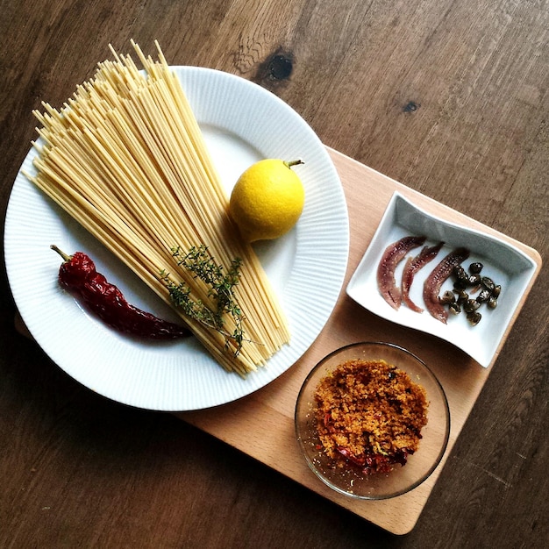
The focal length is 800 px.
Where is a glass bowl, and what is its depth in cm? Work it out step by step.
Location: (352, 472)
Edges: (369, 498), (381, 344)
Size in the image = √((381 - 369)² + (498 - 344)²) = 154 px
True size ≈ 11.9 cm
Depth = focal length × true size / size in the image = 800 × 11.9 / 154 = 61.8 cm
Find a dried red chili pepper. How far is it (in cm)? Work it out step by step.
Location: (110, 300)
Edges: (51, 247), (181, 337)
Size in the image = √((181 - 51)² + (337 - 247)²) = 158 px
True size ≈ 12.2 cm
Depth = focal length × true size / size in the image = 800 × 12.2 / 158 = 61.8 cm
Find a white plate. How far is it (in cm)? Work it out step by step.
Location: (283, 261)
Edges: (52, 356), (331, 161)
Size in the image = √((331 - 52)² + (356 - 161)²) = 340 px
True size ≈ 26.3 cm
Depth = focal length × true size / size in the image = 800 × 26.3 / 340 = 61.9 cm
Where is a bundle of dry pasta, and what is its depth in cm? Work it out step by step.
Location: (153, 195)
Edges: (80, 87), (267, 358)
Size in the image = √((267 - 80)² + (358 - 87)²) = 329 px
True size ≈ 24.9 cm
Depth = focal length × true size / size in the image = 800 × 24.9 / 329 = 60.5 cm
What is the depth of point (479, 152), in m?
0.67
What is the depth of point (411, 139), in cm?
67.5
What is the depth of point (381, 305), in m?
0.63
